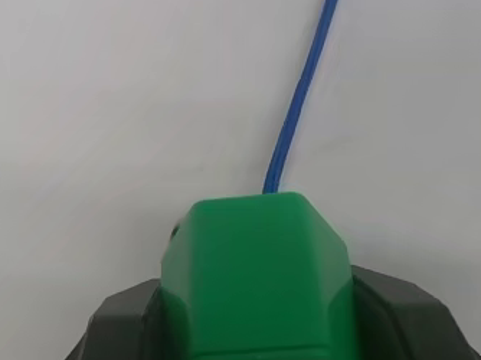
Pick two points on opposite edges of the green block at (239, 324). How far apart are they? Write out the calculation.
Actual span ≈ 2.7 cm
Edge pixels: (167, 331), (353, 314)
Span in the image = √((353 - 167)² + (331 - 314)²) = 187 px
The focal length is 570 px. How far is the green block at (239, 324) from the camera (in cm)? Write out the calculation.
Distance = focal length · actual span / span in the image = 570 · 2.7 / 187 = 8.2 cm
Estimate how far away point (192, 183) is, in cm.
11.5
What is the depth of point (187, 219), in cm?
9.3
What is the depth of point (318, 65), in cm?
11.2
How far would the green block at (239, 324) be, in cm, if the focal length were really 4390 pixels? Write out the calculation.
Distance = focal length · actual span / span in the image = 4390 · 2.7 / 187 = 63.4 cm
